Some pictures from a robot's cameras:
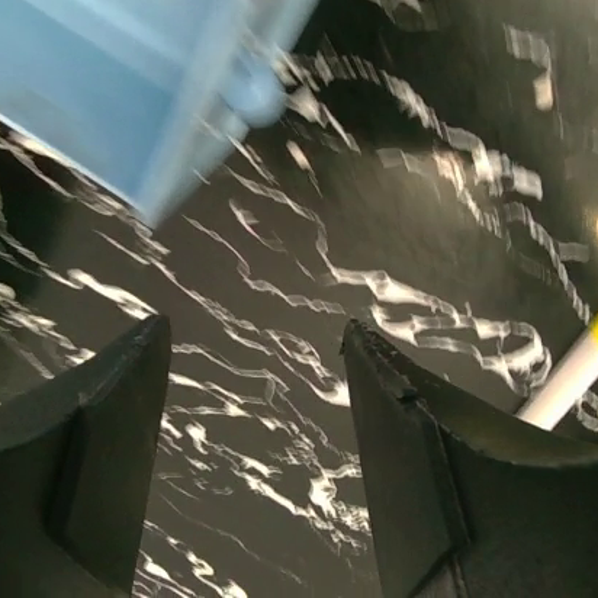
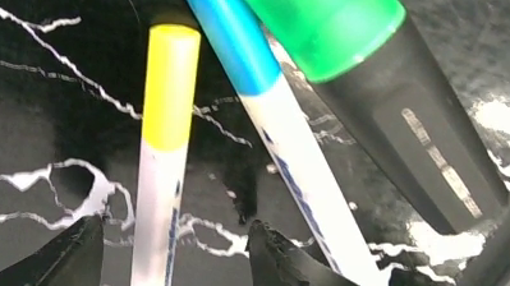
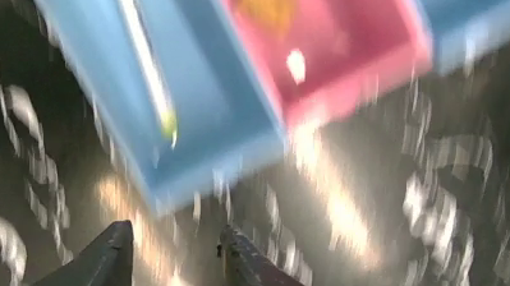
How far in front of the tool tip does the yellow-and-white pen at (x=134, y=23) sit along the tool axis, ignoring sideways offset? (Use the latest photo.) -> Approximately 17.1 cm.
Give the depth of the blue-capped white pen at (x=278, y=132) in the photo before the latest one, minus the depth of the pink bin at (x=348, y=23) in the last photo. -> -15.8 cm.
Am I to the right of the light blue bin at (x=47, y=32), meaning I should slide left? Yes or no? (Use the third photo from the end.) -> Yes.
